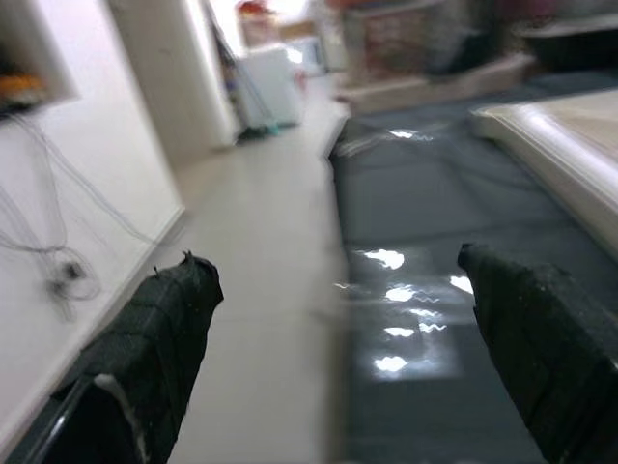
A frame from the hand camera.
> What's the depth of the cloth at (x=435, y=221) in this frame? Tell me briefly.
The depth of the cloth at (x=435, y=221) is 16.0 in.
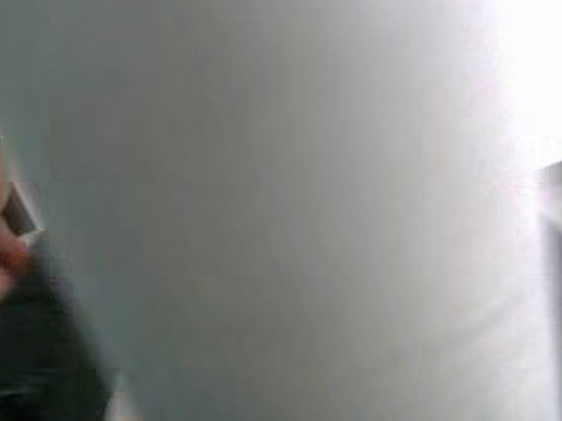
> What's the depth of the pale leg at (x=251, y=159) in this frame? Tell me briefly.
The depth of the pale leg at (x=251, y=159) is 1.8 in.
